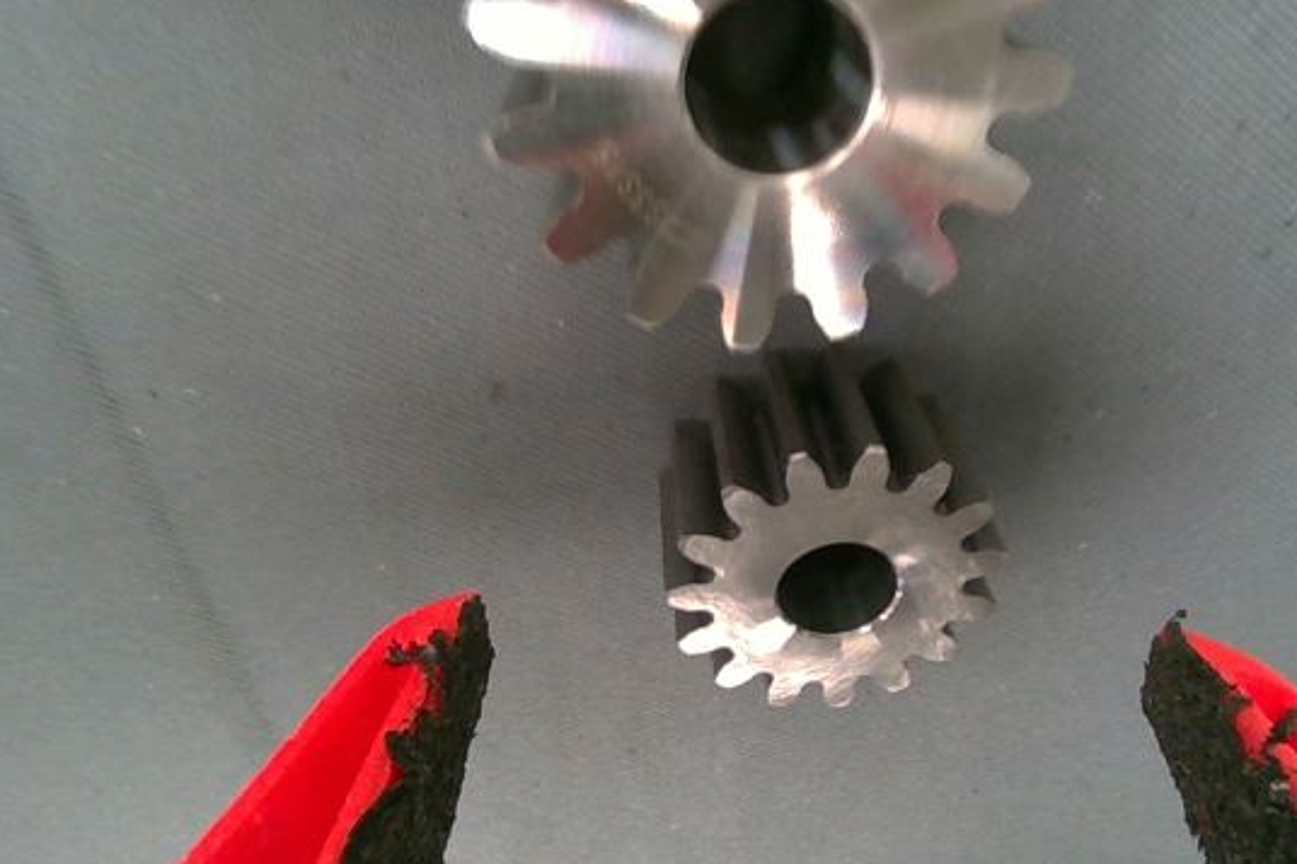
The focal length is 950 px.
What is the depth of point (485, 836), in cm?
18.0
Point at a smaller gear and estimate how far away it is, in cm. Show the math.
Pixel: (831, 569)
Opposite edges: (811, 354), (846, 703)
Apparent size = sqrt((846 - 811)**2 + (703 - 354)**2) = 351 px
Real size ~ 4.9 cm
Depth = focal length * real size / apparent size = 950 * 4.9 / 351 = 13.3 cm
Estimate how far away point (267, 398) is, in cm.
12.5
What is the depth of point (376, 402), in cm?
12.7
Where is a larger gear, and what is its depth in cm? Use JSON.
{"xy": [775, 71], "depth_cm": 10.8}
